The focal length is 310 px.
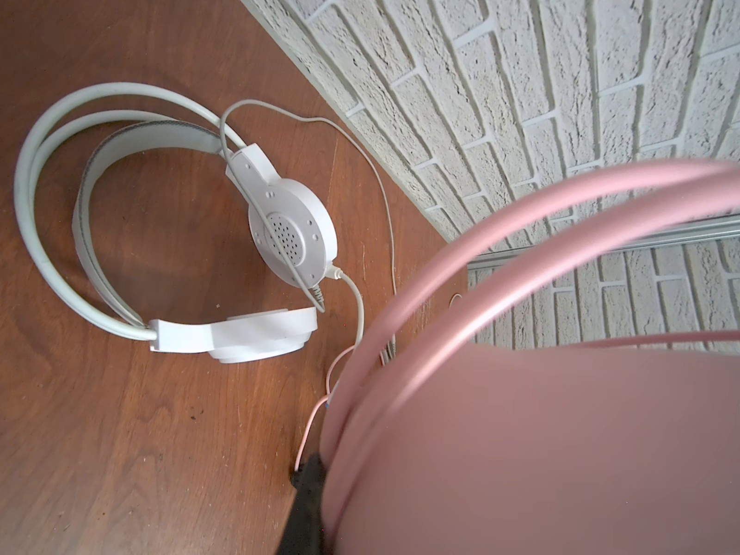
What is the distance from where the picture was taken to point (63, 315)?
0.606ft

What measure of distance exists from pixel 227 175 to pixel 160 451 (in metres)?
0.230

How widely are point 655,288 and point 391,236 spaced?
60.2cm

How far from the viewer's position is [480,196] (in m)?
0.715

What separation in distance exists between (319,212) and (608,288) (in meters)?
0.789

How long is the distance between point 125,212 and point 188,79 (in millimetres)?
140

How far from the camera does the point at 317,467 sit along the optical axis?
77 mm

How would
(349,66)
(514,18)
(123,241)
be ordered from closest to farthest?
1. (123,241)
2. (514,18)
3. (349,66)

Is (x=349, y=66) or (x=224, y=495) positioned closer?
(x=224, y=495)

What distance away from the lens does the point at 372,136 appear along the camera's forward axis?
56.1 cm

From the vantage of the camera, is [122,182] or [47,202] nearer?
[47,202]

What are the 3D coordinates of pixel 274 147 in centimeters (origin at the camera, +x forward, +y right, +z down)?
(36.1, -11.5, -14.3)

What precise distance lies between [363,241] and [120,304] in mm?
358

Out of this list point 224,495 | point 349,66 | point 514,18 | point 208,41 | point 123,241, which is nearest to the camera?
point 123,241

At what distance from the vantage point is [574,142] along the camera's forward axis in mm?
570

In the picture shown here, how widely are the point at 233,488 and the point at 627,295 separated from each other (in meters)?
0.865

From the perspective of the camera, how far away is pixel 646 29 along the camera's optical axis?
413mm

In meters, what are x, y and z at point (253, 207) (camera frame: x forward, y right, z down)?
(0.296, -0.116, -0.064)

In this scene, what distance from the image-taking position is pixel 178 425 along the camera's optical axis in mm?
239

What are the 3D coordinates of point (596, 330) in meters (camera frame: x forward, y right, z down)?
(0.774, 0.508, 0.115)

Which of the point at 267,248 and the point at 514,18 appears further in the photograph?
the point at 514,18

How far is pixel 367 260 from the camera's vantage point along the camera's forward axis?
50.4 cm

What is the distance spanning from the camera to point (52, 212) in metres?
0.185
